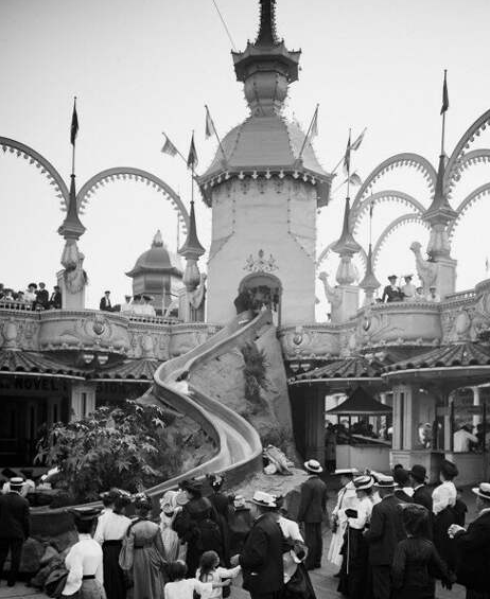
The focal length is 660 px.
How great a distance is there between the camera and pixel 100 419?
53.9 ft

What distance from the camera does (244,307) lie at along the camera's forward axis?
3058cm

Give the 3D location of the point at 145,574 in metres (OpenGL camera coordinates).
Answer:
(-1.32, -3.65, -8.53)

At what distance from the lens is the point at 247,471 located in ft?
51.5

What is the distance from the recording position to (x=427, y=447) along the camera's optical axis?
20.6 meters

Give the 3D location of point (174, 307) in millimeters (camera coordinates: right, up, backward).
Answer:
(-4021, -494, -37302)

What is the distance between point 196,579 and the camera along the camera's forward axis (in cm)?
737

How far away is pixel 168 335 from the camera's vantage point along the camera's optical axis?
27067mm

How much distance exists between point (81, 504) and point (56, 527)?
1.84 metres

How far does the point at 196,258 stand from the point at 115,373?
8.26 metres

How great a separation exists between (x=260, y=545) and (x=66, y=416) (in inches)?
799

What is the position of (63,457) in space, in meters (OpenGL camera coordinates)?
(-4.28, -3.72, -15.20)

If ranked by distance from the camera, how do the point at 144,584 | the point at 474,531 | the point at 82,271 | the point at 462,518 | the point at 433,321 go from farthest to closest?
the point at 82,271 → the point at 433,321 → the point at 462,518 → the point at 144,584 → the point at 474,531

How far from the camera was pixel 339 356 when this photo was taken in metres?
26.1

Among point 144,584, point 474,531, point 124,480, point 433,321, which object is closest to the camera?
point 474,531

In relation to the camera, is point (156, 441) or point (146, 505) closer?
point (146, 505)

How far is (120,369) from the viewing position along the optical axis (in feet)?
82.7

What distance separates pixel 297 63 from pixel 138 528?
30068mm

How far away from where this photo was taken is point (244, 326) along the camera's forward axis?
1041 inches

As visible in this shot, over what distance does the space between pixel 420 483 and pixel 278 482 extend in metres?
6.29

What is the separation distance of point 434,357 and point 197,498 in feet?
34.7

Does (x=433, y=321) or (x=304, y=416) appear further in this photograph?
(x=304, y=416)

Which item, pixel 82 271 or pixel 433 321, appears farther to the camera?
pixel 82 271
